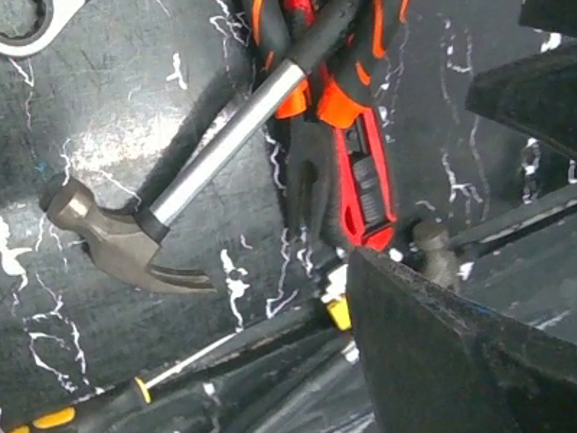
Question: Estimate the distance from the camera to the spot at pixel <374, 315>.
Answer: About 13.4 centimetres from the camera.

Question: Estimate the distance from the camera to the spot at pixel <293, 404>.
Answer: About 32.0 centimetres from the camera.

Question: Estimate the distance from the camera to the spot at pixel <296, 432>.
Answer: About 34.8 centimetres from the camera.

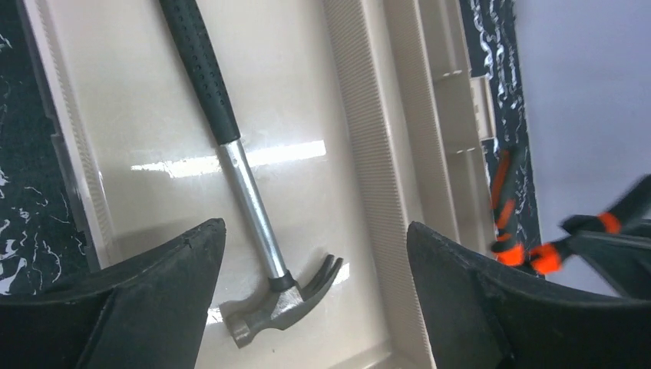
Question: Estimate the distance from the camera to the spot at pixel <423, 271>.
Answer: About 12.6 centimetres from the camera.

Question: Estimate the distance from the camera to the spot at pixel <584, 352>.
Answer: About 5.4 centimetres from the camera.

Question: Estimate the distance from the camera to the spot at pixel <103, 326>.
Answer: About 6.6 centimetres from the camera.

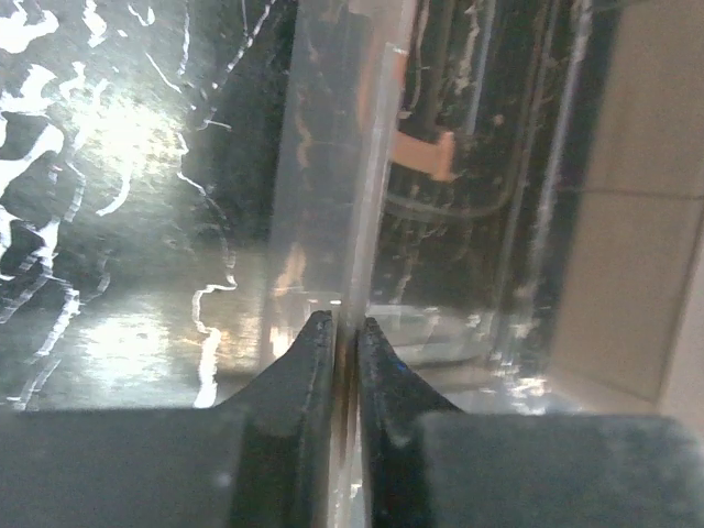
Question: Estimate the distance from the camera to the spot at pixel <591, 95>.
Answer: About 31.7 centimetres from the camera.

Question: Estimate the distance from the camera to the spot at pixel <48, 377>.
Answer: About 18.1 centimetres from the camera.

Question: Estimate the distance from the camera to the spot at pixel <494, 133>.
Answer: About 28.4 centimetres from the camera.

